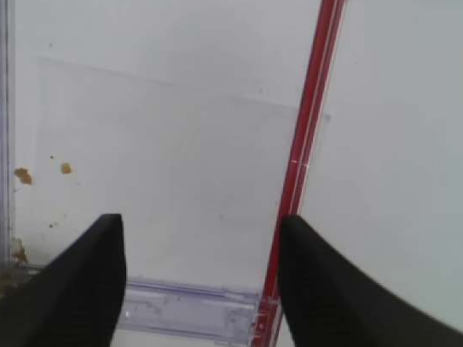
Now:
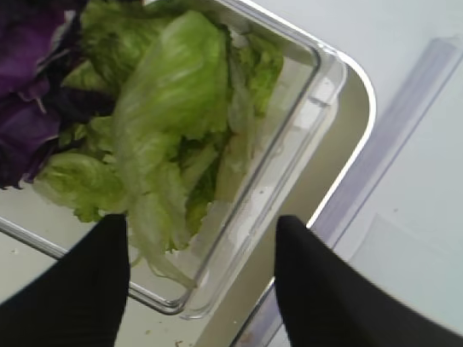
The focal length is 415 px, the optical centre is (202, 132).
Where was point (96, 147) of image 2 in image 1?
out of view
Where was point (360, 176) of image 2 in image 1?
out of view
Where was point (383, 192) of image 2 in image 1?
[26, 30]
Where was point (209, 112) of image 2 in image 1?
out of view
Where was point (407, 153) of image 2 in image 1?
out of view
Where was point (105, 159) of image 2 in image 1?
out of view
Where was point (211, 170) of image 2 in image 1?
out of view
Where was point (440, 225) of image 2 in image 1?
[99, 41]
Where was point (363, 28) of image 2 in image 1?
out of view
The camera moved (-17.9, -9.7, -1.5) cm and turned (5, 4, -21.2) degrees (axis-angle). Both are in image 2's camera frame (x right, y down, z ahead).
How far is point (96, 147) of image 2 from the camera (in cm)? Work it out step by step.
Same point in image 1: out of view, so can't triangulate
Estimated depth ≈ 19.6 cm
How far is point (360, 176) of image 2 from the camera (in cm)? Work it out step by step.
Same point in image 1: out of view, so can't triangulate
Estimated depth ≈ 22.5 cm
